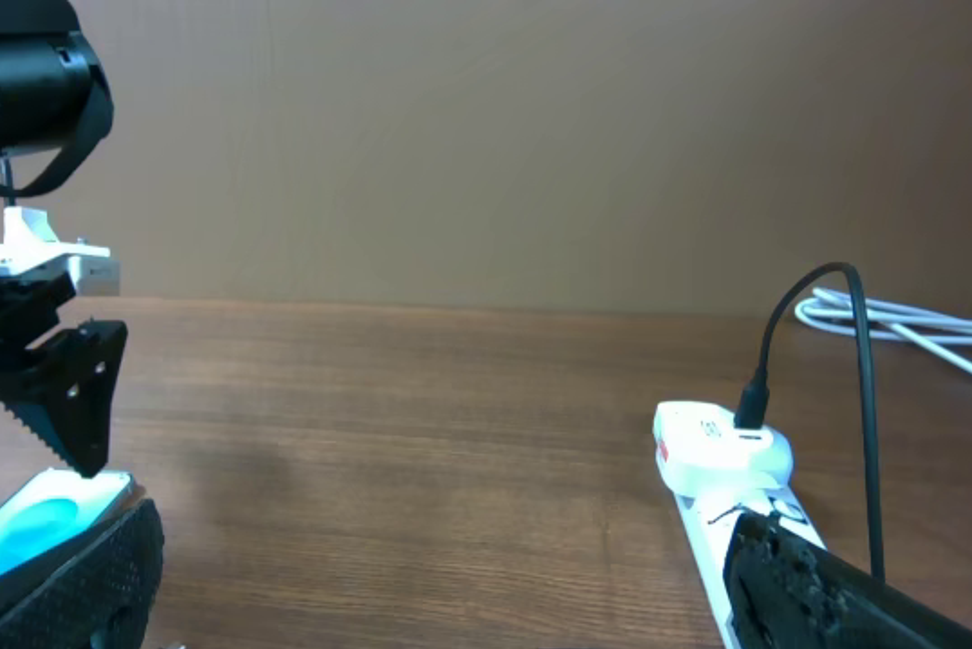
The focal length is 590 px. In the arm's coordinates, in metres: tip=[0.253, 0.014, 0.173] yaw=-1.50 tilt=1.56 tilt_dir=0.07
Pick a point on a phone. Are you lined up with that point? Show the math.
Phone: at (60, 503)
Going straight down, the gripper lands: below the image
Error right in the image ≈ -0.235 m
Error up in the image ≈ 0.201 m
Image right, in the arm's axes = (cos(yaw), sin(yaw)) = (cos(-1.50), sin(-1.50)) = (0.071, -0.997)
Image up, in the arm's axes = (-sin(yaw), cos(yaw)) = (0.997, 0.071)
Move = error right × image right + error up × image up = -0.235 × (0.071, -0.997) + 0.201 × (0.997, 0.071) = (0.184, 0.249) m
Goal = tip + move = (0.253, 0.014) + (0.184, 0.249) = (0.437, 0.263) m
Length of the move = √(0.184² + 0.249²) = 0.310 m
Lined up (within 0.02 m)? 0.310 ≥ 0.02, so no
